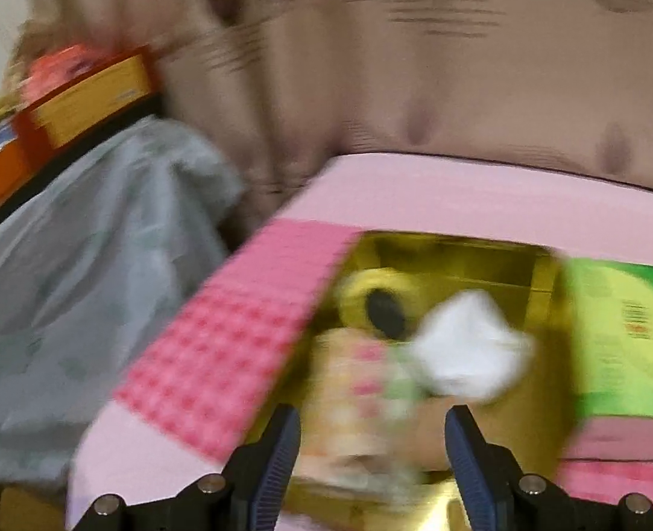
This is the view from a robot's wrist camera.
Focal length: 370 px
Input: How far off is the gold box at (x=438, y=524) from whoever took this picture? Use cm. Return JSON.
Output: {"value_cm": 16}
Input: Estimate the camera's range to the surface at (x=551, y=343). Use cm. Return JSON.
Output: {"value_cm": 23}
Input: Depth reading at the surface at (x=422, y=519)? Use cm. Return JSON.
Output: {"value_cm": 17}
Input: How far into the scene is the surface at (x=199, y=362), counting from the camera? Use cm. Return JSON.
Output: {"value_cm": 31}
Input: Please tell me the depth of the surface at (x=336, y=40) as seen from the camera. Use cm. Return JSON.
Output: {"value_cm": 50}
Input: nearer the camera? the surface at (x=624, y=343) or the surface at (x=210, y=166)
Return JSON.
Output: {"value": "surface at (x=624, y=343)"}
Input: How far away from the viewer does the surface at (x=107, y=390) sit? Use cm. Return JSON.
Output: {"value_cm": 64}
